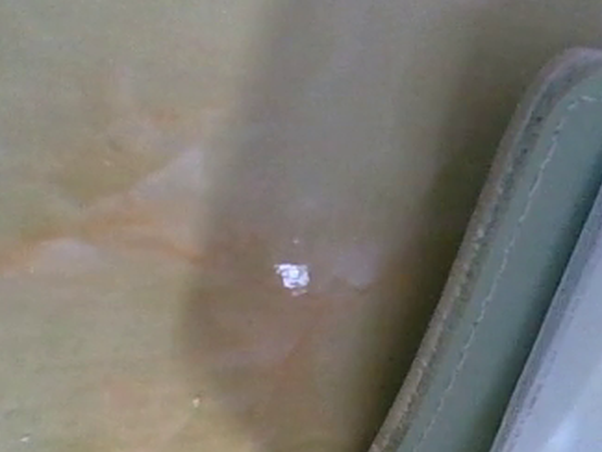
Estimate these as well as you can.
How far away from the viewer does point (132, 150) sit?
Roughly 5.5 centimetres.
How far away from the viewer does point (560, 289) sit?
Roughly 7.9 centimetres.
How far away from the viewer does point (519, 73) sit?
Roughly 7.1 centimetres.
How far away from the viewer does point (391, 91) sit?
Roughly 6.4 centimetres.
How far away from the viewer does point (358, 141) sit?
Roughly 6.5 centimetres.
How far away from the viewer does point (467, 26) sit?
Roughly 6.5 centimetres.
